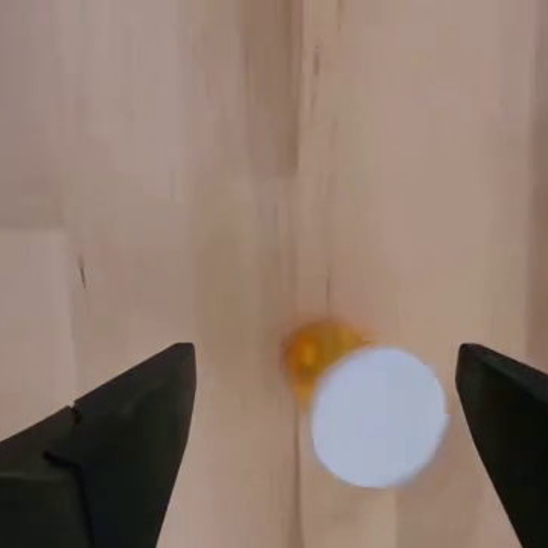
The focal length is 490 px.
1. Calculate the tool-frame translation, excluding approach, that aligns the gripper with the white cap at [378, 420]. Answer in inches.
You'd move 0.7in right and 1.6in down.
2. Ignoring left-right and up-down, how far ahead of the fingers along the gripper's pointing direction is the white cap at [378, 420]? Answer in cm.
It's 3.3cm.
